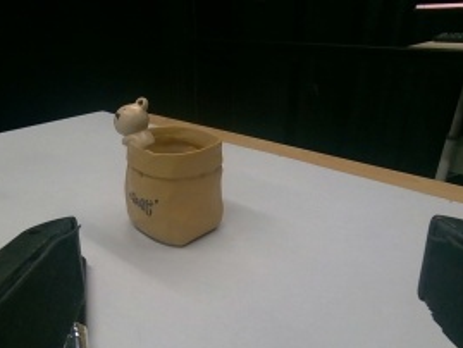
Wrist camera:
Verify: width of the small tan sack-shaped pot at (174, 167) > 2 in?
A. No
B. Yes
B. Yes
